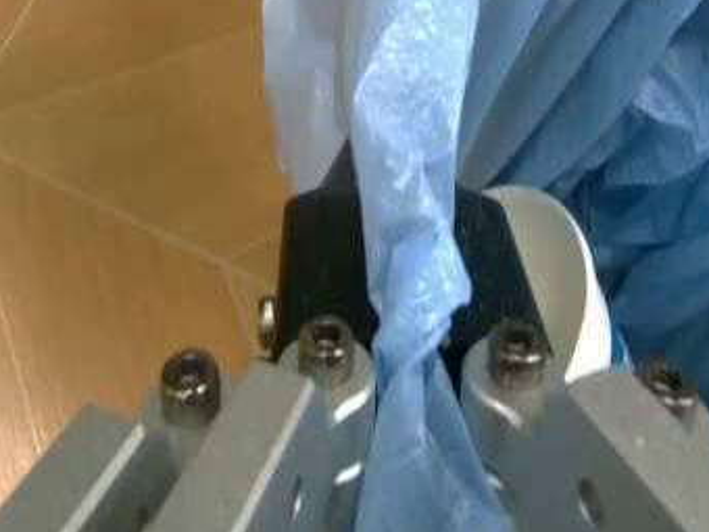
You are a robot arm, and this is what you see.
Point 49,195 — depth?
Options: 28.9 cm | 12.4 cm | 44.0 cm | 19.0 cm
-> 44.0 cm
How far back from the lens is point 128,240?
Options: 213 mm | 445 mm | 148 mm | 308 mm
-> 445 mm
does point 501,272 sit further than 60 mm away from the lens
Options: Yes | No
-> Yes
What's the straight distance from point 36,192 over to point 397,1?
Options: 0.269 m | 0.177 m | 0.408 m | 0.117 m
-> 0.408 m
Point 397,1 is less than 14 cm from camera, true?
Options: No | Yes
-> Yes
